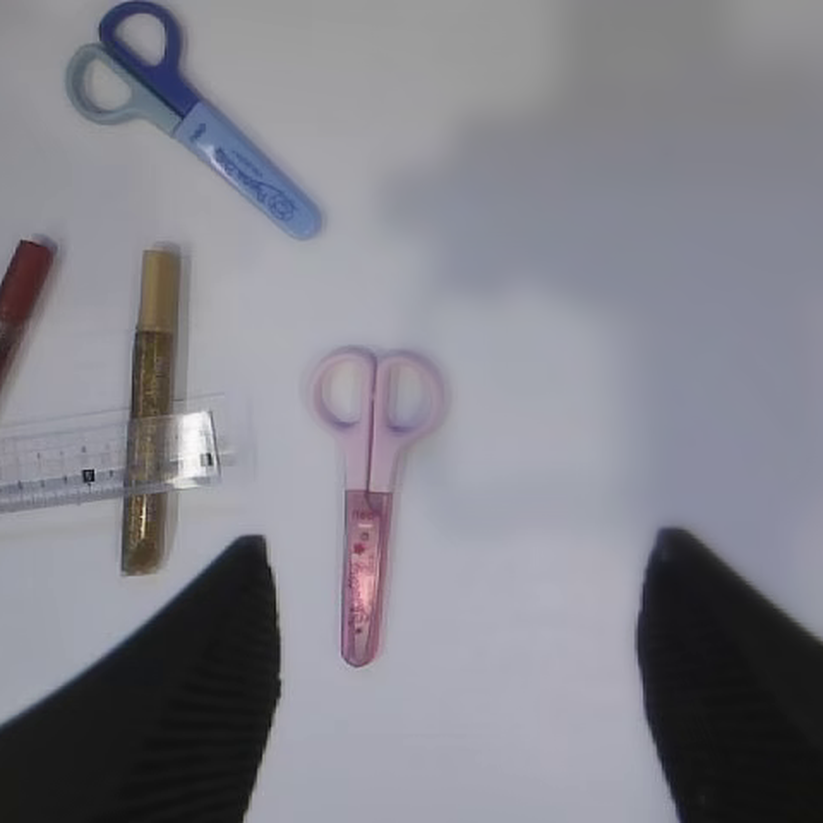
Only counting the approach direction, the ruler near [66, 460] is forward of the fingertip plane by 8.0 inches.
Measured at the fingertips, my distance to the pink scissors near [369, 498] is 8.3 inches.
